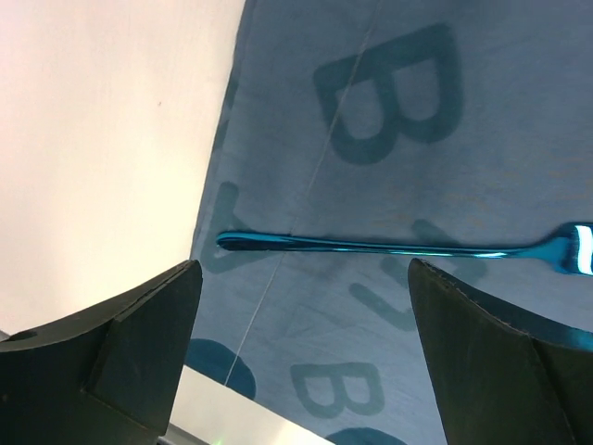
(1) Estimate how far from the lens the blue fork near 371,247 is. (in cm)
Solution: The range from the camera to the blue fork near 371,247 is 17.6 cm.
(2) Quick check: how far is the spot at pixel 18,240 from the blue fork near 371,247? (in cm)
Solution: A string stretched from the spot at pixel 18,240 to the blue fork near 371,247 would measure 25.4 cm.
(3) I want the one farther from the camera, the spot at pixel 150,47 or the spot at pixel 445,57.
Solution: Comparing the spot at pixel 150,47 with the spot at pixel 445,57, the object at greater depth is the spot at pixel 150,47.
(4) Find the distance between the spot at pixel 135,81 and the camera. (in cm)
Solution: In camera coordinates, the spot at pixel 135,81 has a depth of 17.7 cm.
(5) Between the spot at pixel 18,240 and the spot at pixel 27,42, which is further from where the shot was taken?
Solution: Between the spot at pixel 27,42 and the spot at pixel 18,240, the one lying at greater depth is the spot at pixel 18,240.
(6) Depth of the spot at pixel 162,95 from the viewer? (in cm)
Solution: Looking through the camera, the spot at pixel 162,95 is about 17.6 cm away.
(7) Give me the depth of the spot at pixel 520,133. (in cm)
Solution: In this image, the depth of the spot at pixel 520,133 is roughly 13.6 cm.
